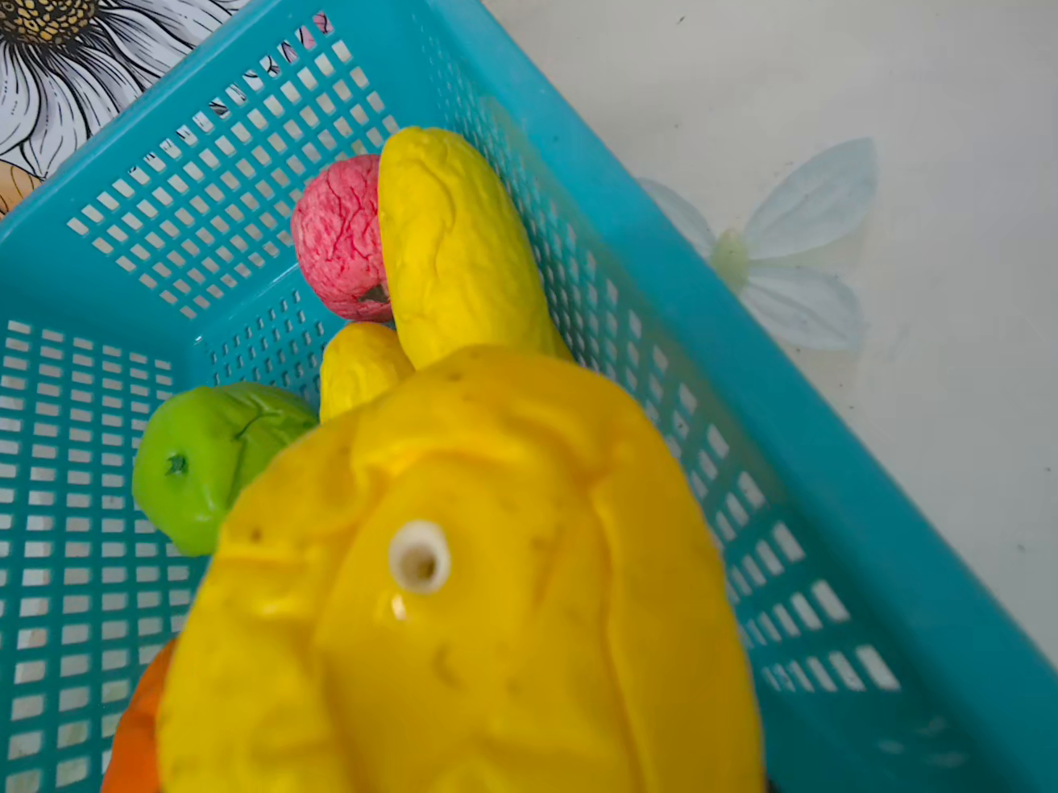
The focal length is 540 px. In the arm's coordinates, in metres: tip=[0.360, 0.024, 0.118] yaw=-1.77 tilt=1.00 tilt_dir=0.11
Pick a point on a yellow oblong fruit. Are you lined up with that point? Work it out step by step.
Yellow oblong fruit: pixel (464, 284)
Going straight down, the gripper lands at: (610, 633)
Offset right in the picture ≈ -0.015 m
Offset up in the picture ≈ 0.087 m
Picture right, in the arm's axes = (cos(yaw), sin(yaw)) = (cos(-1.77), sin(-1.77)) = (-0.198, -0.980)
Picture up, in the arm's axes = (-sin(yaw), cos(yaw)) = (0.980, -0.198)
Move = offset right × picture right + offset up × picture up = -0.015 × (-0.198, -0.980) + 0.087 × (0.980, -0.198) = (0.088, -0.003) m
Target = tip + move = (0.360, 0.024) + (0.088, -0.003) = (0.448, 0.021) m
Distance to move = √(0.088² + (-0.003)²) = 0.088 m
Lined up (within 0.02 m)? 0.088 ≥ 0.02, so no
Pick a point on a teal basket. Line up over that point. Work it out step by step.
Teal basket: pixel (137, 291)
Going straight down, the gripper lands at: (610, 633)
Offset right in the picture ≈ -0.238 m
Offset up in the picture ≈ 0.157 m
Picture right, in the arm's axes = (cos(yaw), sin(yaw)) = (cos(-1.77), sin(-1.77)) = (-0.198, -0.980)
Picture up, in the arm's axes = (-sin(yaw), cos(yaw)) = (0.980, -0.198)
Move = offset right × picture right + offset up × picture up = -0.238 × (-0.198, -0.980) + 0.157 × (0.980, -0.198) = (0.201, 0.202) m
Target = tip + move = (0.360, 0.024) + (0.201, 0.202) = (0.561, 0.226) m
Distance to move = √(0.201² + 0.202²) = 0.285 m
Already lined up (within 0.02 m)? 0.285 ≥ 0.02, so no
